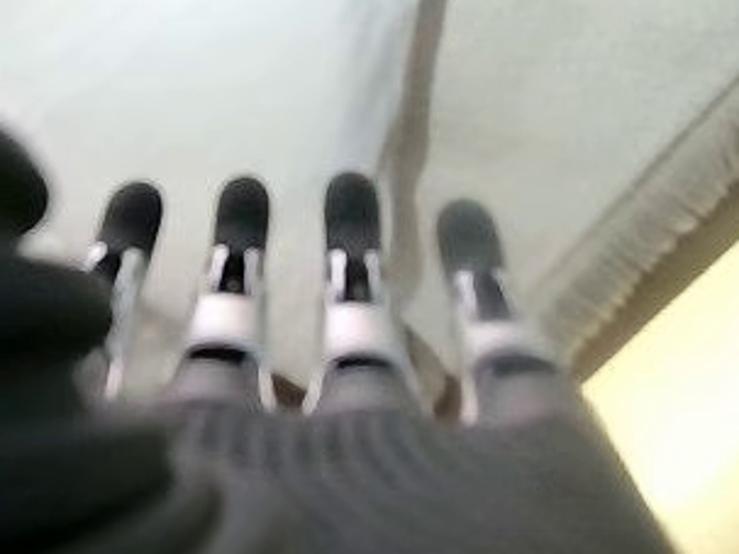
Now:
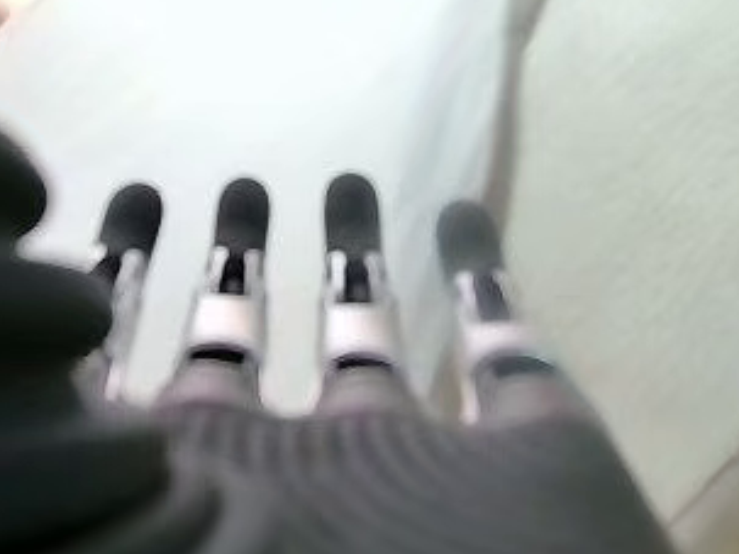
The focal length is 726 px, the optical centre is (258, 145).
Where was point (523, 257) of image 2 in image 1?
[457, 63]
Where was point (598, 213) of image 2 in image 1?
[519, 21]
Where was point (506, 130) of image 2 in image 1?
out of view
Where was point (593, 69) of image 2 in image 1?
out of view
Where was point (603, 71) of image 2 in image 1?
out of view
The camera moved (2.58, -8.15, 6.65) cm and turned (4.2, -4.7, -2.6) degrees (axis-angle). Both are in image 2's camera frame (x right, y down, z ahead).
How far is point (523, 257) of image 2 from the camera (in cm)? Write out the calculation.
Match in image 1: (457, 63)
Lens distortion: small
Without the rotation = (457, 63) rotated by (-4.2, 4.7, 2.6) degrees = (524, 126)
Parallax in y = 126 - 257 = -131 px
Pixels from centre = 126 - 145 = -19 px
Depth = (focal length * move down - pixels from centre * move ahead) / parallax = (726 * (-8.15) - (-19) * 6.65) / (-131) = (-5916.9 - (-126.35)) / (-131) = -5790.55 / (-131) = 44.2 cm
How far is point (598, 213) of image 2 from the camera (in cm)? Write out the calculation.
Match in image 1: (519, 21)
Lens distortion: small
Without the rotation = (519, 21) rotated by (-4.2, 4.7, 2.6) degrees = (590, 86)
Parallax in y = 86 - 213 = -127 px
Pixels from centre = 86 - 145 = -59 px
Depth = (focal length * move down - pixels from centre * move ahead) / parallax = (726 * (-8.15) - (-59) * 6.65) / (-127) = (-5916.9 - (-392.35)) / (-127) = -5524.55 / (-127) = 43.5 cm
